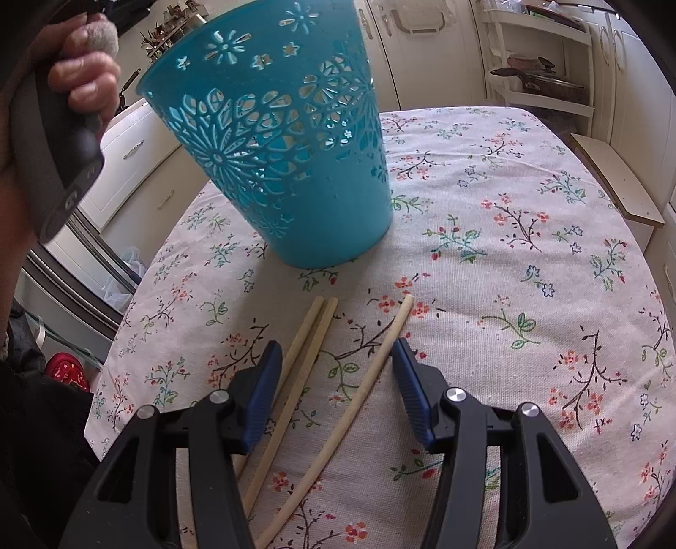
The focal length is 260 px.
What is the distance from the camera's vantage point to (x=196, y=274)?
0.721 ft

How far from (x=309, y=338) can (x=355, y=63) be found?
0.148 metres

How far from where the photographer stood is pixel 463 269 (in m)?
0.139

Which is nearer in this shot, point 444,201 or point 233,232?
point 444,201

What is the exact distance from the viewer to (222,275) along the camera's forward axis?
0.207m

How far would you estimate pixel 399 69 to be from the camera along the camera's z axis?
71.5 cm

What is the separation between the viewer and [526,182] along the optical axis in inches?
6.35

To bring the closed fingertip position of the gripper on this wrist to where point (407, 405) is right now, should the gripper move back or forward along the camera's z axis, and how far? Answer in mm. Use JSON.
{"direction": "back", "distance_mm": 38}

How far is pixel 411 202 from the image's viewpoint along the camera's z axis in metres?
0.188

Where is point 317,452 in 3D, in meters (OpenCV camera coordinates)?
(-0.010, 0.081, 0.104)

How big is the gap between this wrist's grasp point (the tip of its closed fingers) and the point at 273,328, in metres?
0.052

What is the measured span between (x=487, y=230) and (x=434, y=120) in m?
0.200

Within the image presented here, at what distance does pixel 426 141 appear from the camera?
0.774 feet

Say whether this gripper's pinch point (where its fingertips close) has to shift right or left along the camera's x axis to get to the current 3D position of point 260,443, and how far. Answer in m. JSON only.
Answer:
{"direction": "left", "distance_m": 0.042}

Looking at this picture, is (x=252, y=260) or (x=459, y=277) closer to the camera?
(x=459, y=277)

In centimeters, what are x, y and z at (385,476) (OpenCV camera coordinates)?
(2.0, 8.4, 8.8)

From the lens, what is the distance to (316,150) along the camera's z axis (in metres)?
0.107

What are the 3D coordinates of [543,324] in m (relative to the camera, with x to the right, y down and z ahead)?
(0.107, 0.022, 0.102)

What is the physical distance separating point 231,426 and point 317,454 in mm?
58

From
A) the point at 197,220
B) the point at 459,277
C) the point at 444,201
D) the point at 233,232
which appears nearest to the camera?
the point at 459,277

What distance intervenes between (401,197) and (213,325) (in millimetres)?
175

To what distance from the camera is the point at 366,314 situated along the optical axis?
14.4 cm

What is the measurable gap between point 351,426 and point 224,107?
15.0 cm

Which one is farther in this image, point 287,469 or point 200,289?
point 200,289

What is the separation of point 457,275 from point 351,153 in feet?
0.292

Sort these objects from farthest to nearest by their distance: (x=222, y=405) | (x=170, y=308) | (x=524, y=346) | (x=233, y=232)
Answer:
(x=233, y=232)
(x=170, y=308)
(x=524, y=346)
(x=222, y=405)

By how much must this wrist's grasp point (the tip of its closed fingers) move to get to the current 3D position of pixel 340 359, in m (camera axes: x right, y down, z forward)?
(0.000, 0.004, 0.003)
